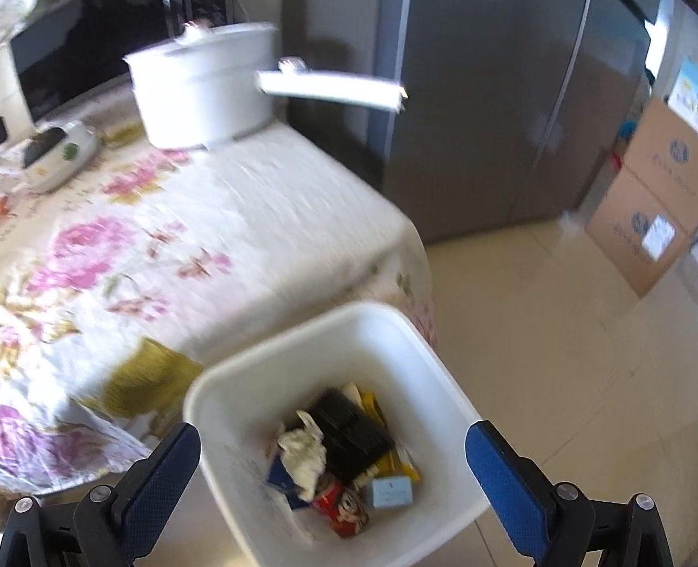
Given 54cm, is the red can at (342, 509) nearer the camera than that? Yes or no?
yes
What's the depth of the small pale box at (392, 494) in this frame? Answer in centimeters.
32cm
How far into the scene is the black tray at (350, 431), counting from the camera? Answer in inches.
14in
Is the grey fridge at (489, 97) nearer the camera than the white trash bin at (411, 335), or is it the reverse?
the white trash bin
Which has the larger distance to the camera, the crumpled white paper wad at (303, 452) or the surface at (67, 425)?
the crumpled white paper wad at (303, 452)
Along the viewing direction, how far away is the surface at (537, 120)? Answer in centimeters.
53cm
